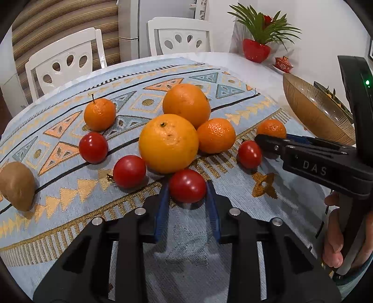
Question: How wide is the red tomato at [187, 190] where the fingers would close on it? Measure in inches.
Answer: 1.2 inches

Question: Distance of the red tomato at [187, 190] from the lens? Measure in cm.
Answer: 10.7 centimetres

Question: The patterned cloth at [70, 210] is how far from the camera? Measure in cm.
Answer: 9.8 centimetres

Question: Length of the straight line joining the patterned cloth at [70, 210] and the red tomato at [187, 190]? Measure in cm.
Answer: 12.0 centimetres

